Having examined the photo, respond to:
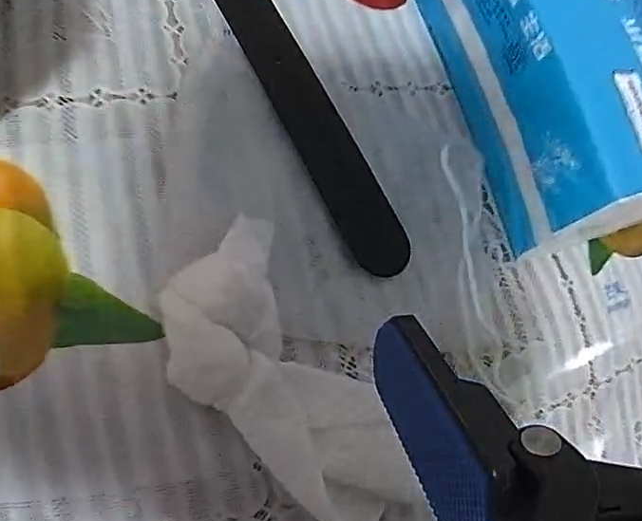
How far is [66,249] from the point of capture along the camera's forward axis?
139mm

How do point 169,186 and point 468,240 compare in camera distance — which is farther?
point 468,240

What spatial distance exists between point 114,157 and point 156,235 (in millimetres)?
25

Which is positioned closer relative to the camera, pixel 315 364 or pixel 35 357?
pixel 35 357

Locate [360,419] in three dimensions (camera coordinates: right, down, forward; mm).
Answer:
(11, 41, 148)

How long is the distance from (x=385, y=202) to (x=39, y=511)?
13.0 centimetres

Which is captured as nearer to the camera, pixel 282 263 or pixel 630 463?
pixel 282 263

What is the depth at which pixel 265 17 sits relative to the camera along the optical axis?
18.4 centimetres

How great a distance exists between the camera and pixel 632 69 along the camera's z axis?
0.537 ft

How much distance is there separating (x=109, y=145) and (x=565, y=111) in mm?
134

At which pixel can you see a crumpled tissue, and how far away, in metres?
[244,344], 0.135 metres

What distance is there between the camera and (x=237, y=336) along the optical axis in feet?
0.443

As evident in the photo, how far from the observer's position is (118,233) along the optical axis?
5.73 inches

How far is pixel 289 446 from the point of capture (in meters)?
0.141

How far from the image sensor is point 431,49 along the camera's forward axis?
21.2cm

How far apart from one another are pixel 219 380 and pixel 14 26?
12.1 cm

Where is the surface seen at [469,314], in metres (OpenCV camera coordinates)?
(0.047, 0.018, 0.180)

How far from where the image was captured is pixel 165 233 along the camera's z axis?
151 mm
